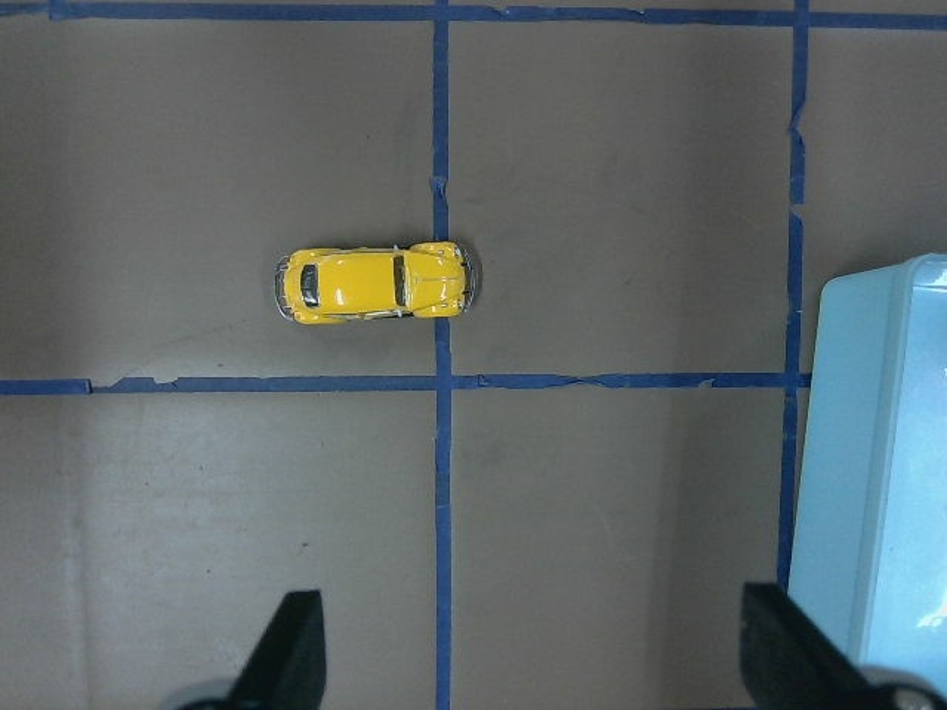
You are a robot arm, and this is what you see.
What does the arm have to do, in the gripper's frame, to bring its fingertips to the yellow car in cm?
10.3 cm left, 7.5 cm up, 26.4 cm forward
